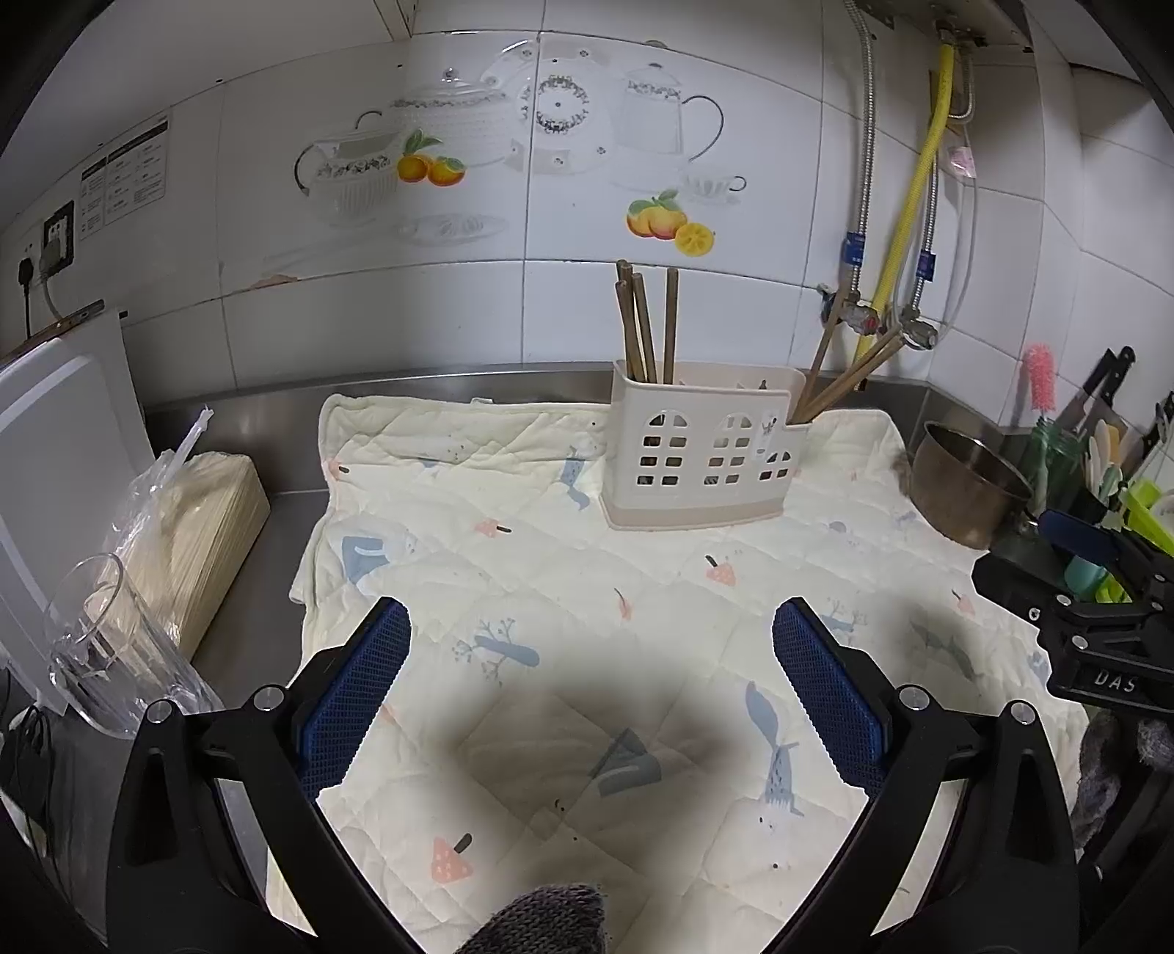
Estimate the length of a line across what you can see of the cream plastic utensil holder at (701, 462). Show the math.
Physical size ≈ 15.5 cm
Edge pixels: (703, 527), (708, 363)
Size in pixels = sqrt((708 - 703)^2 + (527 - 363)^2) = 164 px
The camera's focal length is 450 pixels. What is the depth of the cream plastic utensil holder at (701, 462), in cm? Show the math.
Depth = focal length * physical size / size in pixels = 450 * 15.5 / 164 = 42.5 cm
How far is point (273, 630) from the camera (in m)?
0.279
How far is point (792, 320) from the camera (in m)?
0.500
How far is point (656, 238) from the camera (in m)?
0.417
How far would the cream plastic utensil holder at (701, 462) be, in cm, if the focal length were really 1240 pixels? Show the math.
Depth = focal length * physical size / size in pixels = 1240 * 15.5 / 164 = 117.2 cm
